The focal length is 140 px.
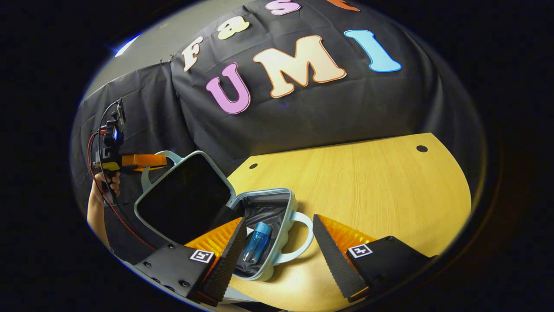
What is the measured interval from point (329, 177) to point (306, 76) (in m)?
0.500

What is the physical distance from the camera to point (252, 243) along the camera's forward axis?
322 mm

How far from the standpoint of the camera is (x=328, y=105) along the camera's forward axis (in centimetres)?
55.4

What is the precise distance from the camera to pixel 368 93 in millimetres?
449

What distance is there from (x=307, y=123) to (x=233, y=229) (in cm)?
62.1

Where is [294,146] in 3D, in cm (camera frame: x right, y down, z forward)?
(9.0, -7.8, 74.0)

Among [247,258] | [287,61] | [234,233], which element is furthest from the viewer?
[287,61]

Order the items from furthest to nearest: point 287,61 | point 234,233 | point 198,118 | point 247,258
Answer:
point 198,118 > point 287,61 > point 247,258 > point 234,233

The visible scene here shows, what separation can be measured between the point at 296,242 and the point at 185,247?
0.312 meters

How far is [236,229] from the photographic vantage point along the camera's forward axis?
115mm

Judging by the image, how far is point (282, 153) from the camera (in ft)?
2.622

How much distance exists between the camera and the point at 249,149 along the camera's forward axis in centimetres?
86.0

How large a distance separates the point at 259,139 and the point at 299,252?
0.676 meters

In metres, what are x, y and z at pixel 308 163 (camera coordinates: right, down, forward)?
(0.139, 0.019, 0.611)

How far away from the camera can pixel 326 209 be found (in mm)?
359

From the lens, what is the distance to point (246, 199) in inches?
18.40

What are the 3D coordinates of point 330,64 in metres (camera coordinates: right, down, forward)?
(0.237, -0.475, 0.443)

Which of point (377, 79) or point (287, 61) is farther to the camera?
point (287, 61)

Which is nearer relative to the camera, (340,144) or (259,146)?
(340,144)

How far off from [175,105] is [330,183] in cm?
118.1

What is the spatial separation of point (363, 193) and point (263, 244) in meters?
0.336

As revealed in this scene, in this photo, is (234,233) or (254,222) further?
(254,222)

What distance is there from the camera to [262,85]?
599 mm
